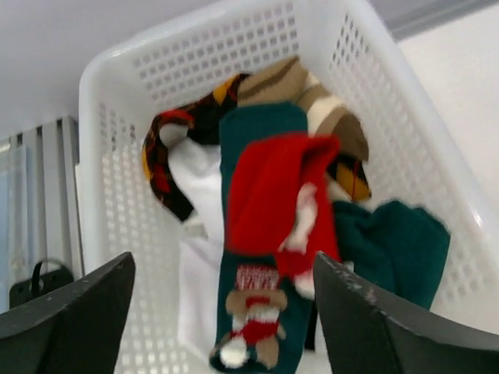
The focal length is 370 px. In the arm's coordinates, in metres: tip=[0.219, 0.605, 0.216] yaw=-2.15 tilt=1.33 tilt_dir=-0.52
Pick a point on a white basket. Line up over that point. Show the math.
White basket: pixel (213, 49)
Spot straight below the gripper: (266, 319)
Gap right in the picture ≈ -0.037 m
Gap up in the picture ≈ 0.252 m
Picture right, in the arm's axes = (cos(yaw), sin(yaw)) = (cos(-2.15), sin(-2.15)) = (-0.547, -0.837)
Picture up, in the arm's axes = (-sin(yaw), cos(yaw)) = (0.837, -0.547)
Move = gap right * picture right + gap up * picture up = -0.037 * (-0.547, -0.837) + 0.252 * (0.837, -0.547) = (0.231, -0.107) m
Target = tip + move = (0.219, 0.605) + (0.231, -0.107) = (0.450, 0.498) m
Distance to move = sqrt(0.231^2 + (-0.107)^2) = 0.255 m
Lined up already (within 0.02 m)? 0.255 >= 0.02, so no
